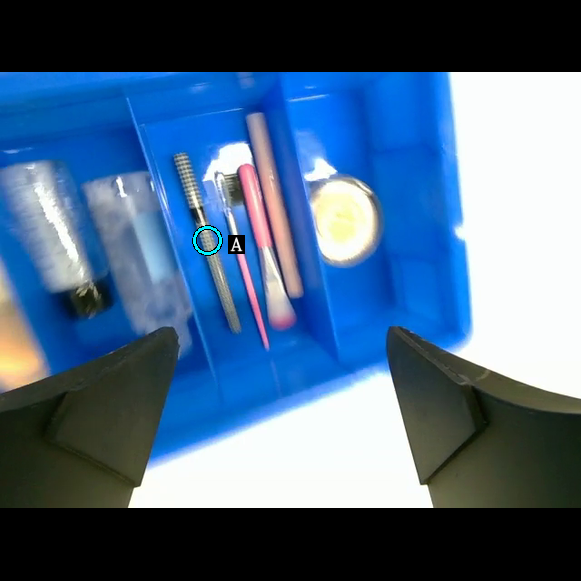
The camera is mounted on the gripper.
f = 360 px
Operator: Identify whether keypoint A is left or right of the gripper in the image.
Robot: left
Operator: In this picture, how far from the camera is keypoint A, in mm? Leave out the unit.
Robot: 246
